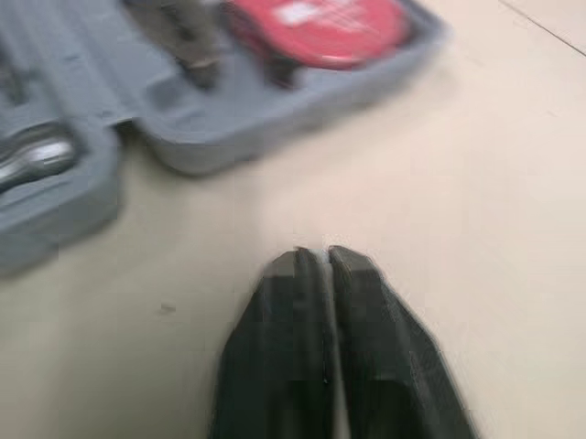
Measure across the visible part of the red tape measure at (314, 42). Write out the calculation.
Actual span ≈ 6.0 cm
Edge pixels: (244, 42), (401, 42)
Span in pixels = 401 - 244 = 157 px
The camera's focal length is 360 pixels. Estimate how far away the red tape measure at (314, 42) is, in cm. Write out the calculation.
Distance from the camera = focal length · actual span / span in pixels = 360 · 6.0 / 157 = 13.8 cm
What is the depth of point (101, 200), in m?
0.097
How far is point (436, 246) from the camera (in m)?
0.115
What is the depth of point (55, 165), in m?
0.100
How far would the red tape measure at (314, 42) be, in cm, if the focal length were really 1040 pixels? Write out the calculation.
Distance from the camera = focal length · actual span / span in pixels = 1040 · 6.0 / 157 = 39.7 cm
